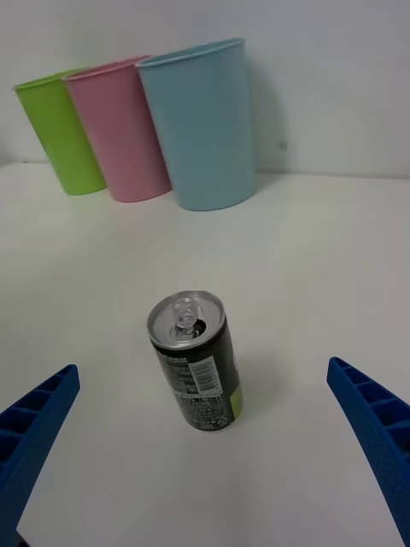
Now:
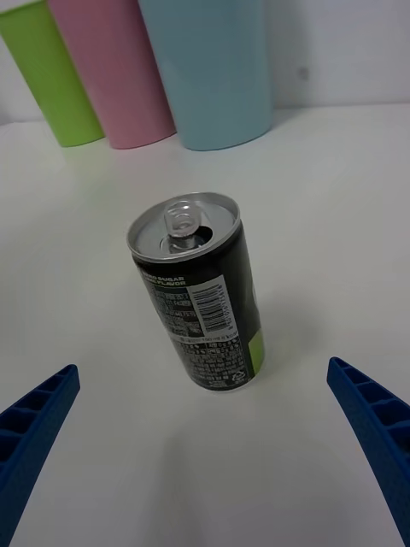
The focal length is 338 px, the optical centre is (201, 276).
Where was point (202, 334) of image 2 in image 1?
[197, 392]
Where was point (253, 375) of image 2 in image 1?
[233, 419]
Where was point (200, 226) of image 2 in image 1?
[197, 319]
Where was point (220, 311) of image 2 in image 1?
[210, 378]
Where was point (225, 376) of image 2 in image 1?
[213, 421]
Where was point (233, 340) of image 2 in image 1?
[219, 396]
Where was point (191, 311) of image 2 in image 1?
[190, 378]
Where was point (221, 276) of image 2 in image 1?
[211, 356]
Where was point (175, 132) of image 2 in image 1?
[171, 189]
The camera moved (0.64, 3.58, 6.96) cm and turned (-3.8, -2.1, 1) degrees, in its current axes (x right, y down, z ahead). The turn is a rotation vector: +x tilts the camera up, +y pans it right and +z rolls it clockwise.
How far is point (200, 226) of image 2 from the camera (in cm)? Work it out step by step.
Same point in image 1: (197, 319)
Lens distortion: small
Corrected for the turn = (197, 319) rotated by (3.8, 2.1, -1) degrees = (210, 296)
Disparity in y = 296 - 226 = 70 px
Pixels from centre = 296 - 276 = 20 px
Depth = (focal length × move down - pixels from centre × move ahead) / disparity = (338 × 3.58 - 20 × 6.96) / 70 = (1210.04 - 139.2) / 70 = 1070.84 / 70 = 15.3 cm
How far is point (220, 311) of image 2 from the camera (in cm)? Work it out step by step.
Same point in image 1: (210, 378)
Lens distortion: small
Corrected for the turn = (210, 378) rotated by (3.8, 2.1, -1) degrees = (224, 354)
Disparity in y = 354 - 311 = 43 px
Pixels from centre = 354 - 276 = 78 px
Depth = (focal length × move down - pixels from centre × move ahead) / disparity = (338 × 3.58 - 78 × 6.96) / 43 = (1210.04 - 542.88) / 43 = 667.16 / 43 = 15.5 cm
